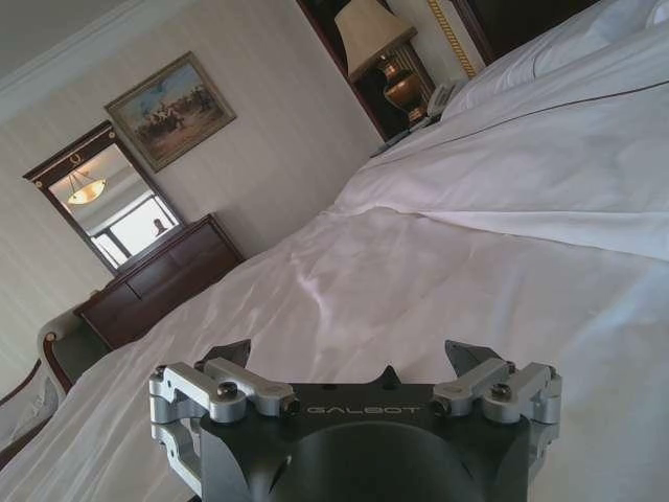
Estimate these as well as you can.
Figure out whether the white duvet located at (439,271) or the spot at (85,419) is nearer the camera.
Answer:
The white duvet located at (439,271).
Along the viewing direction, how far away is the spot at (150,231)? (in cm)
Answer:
322.9 centimeters.
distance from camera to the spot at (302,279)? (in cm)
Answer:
83.9 centimeters.
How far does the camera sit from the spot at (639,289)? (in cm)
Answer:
27.1 centimeters.
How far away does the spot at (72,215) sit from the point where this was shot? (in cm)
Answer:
309.0 centimeters.
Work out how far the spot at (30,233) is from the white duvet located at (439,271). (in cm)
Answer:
352.9 centimeters.
